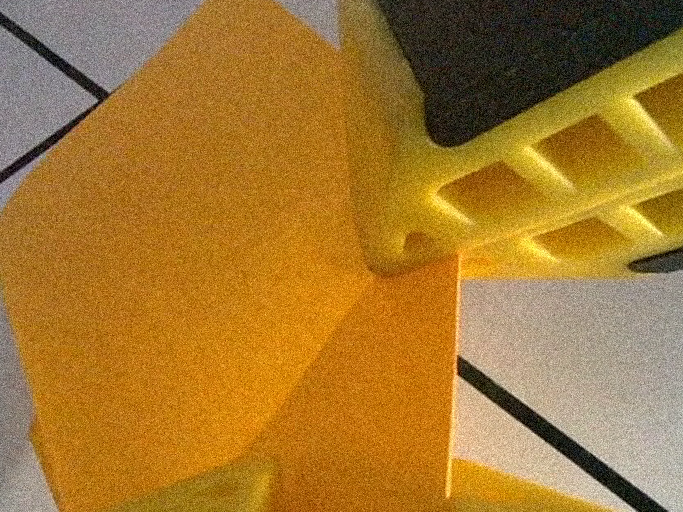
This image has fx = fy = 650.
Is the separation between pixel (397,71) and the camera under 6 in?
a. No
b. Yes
b
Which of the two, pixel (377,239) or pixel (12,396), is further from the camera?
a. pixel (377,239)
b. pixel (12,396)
b
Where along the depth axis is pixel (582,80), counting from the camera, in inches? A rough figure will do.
2 in
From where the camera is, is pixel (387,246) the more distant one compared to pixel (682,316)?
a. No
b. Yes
a
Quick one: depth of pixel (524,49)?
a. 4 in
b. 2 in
b
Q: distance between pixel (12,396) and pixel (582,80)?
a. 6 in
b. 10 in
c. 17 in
a
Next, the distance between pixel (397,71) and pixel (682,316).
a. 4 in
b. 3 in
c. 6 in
a
